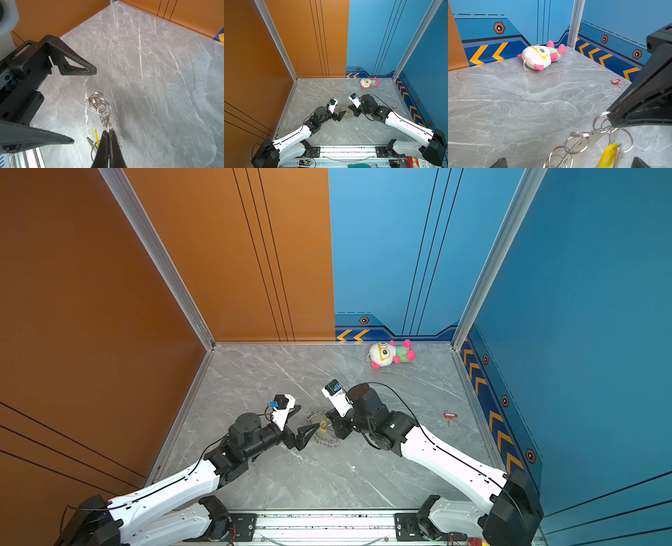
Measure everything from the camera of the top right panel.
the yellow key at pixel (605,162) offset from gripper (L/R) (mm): right 38
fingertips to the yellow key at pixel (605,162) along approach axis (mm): 24
